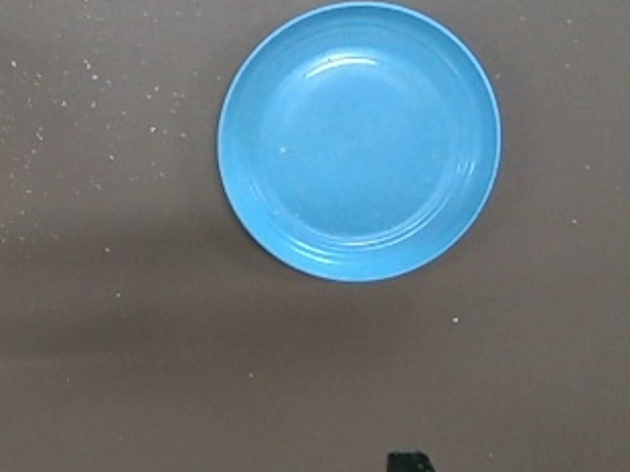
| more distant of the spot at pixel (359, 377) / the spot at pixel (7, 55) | The spot at pixel (359, 377). |
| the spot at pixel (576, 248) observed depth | 621 millimetres. |
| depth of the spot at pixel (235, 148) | 554 millimetres. |
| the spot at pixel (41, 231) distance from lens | 567 millimetres. |
